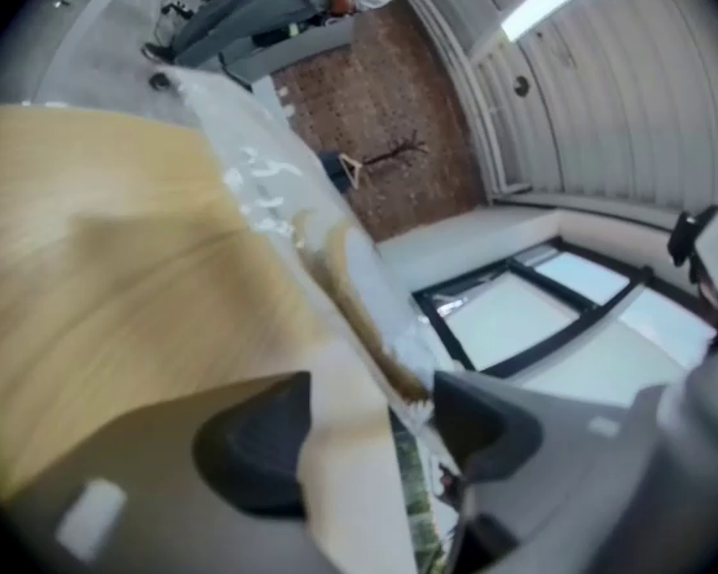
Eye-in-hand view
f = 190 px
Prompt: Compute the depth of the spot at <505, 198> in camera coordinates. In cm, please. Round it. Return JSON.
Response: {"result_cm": 202}

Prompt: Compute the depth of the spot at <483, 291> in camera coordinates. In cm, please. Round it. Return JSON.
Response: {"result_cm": 149}

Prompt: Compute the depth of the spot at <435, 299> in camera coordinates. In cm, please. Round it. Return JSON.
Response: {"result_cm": 153}

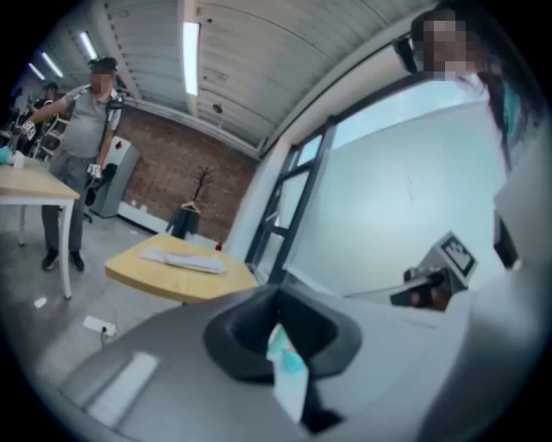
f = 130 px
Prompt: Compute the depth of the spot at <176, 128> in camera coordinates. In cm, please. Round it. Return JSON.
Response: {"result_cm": 221}

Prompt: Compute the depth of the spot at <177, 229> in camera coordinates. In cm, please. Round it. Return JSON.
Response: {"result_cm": 221}

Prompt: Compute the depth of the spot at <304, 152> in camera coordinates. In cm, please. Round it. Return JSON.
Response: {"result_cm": 202}

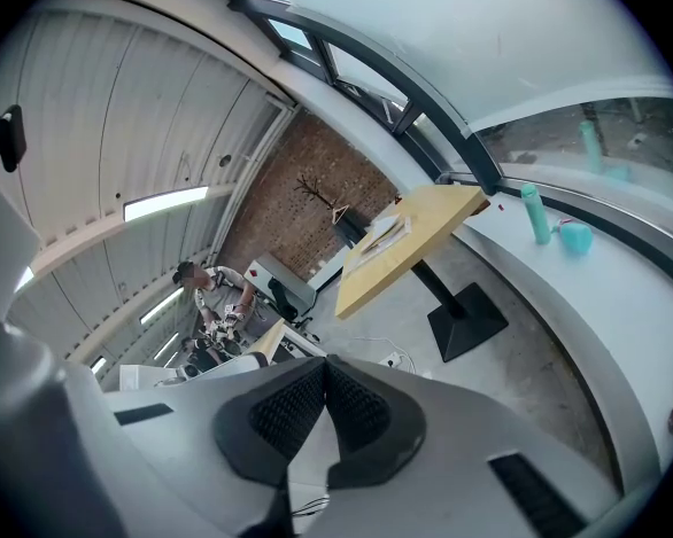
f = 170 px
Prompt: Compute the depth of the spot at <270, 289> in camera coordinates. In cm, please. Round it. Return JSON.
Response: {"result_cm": 319}

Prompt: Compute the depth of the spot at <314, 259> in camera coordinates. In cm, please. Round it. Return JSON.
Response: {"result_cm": 367}

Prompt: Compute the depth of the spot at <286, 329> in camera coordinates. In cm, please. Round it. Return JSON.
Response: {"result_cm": 120}

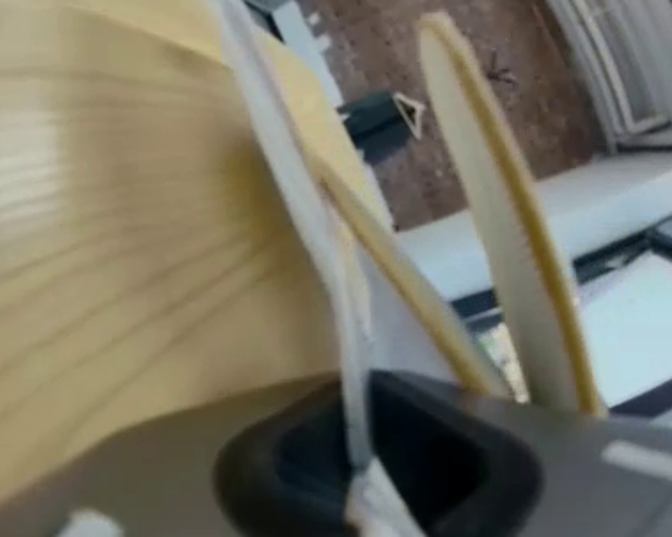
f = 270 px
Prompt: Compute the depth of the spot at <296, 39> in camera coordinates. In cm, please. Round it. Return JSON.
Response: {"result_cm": 212}

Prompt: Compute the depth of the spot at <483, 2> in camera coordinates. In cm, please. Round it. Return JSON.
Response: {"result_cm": 147}

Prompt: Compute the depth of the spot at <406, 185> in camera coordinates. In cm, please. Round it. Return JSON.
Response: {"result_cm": 233}

